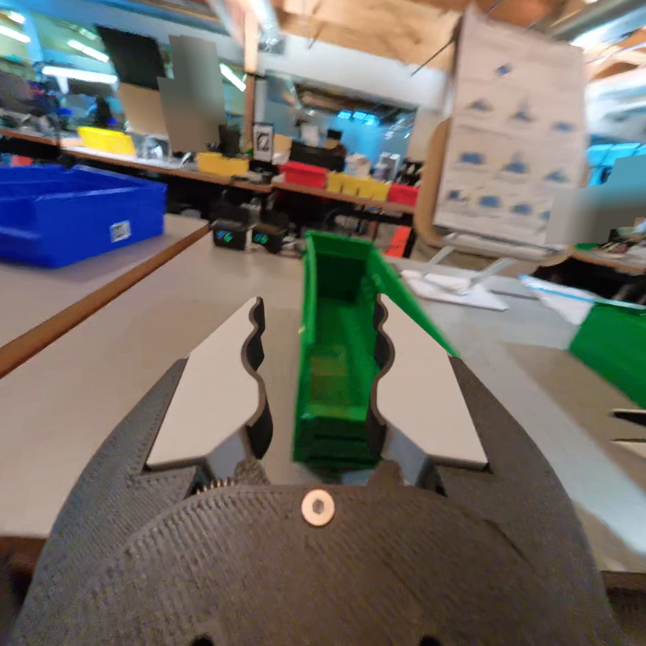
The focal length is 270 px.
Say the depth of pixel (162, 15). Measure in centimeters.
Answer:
495.4 centimeters
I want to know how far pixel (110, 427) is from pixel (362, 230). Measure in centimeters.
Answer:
464.0 centimeters
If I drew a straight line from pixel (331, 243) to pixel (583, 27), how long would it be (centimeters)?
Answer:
502.2 centimeters
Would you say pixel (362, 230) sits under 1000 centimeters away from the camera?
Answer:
yes
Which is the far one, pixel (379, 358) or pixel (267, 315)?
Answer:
pixel (267, 315)
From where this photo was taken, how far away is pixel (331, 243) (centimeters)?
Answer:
39.2 centimeters
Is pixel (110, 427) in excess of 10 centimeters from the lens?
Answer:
yes
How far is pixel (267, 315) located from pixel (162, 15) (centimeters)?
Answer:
776.0 centimeters
